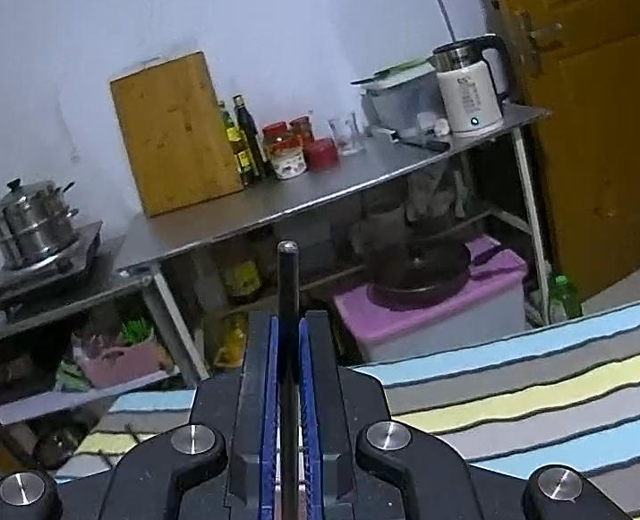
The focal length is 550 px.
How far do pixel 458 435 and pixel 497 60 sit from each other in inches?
43.45

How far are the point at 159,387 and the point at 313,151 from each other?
802 millimetres

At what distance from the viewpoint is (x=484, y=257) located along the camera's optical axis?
1.56m

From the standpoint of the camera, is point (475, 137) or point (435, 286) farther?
point (435, 286)

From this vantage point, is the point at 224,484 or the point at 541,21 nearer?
the point at 224,484

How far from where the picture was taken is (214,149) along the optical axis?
1589 mm

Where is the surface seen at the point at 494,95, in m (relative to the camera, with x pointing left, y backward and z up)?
(-0.458, -1.331, 0.414)

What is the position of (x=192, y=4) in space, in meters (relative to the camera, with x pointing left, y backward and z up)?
(0.386, -1.515, 0.771)

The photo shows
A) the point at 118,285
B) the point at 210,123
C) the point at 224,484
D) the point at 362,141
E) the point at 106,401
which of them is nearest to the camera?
the point at 224,484

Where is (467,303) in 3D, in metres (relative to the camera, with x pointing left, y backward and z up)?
(-0.403, -1.469, -0.125)

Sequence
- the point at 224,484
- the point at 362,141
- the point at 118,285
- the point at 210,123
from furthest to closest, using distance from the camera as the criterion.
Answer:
the point at 362,141
the point at 210,123
the point at 118,285
the point at 224,484

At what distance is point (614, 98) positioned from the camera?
152.6 centimetres

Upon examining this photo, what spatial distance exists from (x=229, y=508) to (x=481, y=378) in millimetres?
556

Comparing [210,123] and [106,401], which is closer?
[106,401]

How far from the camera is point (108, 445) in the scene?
25.69 inches

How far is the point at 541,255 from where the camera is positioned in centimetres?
151.5

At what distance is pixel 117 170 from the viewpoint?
1.63 meters

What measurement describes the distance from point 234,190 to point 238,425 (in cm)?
156.5

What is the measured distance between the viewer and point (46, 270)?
128.3 centimetres

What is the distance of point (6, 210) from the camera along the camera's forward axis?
1284 mm

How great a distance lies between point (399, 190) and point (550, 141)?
0.51 meters

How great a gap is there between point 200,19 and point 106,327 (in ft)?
3.12

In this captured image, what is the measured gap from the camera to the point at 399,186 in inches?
68.44
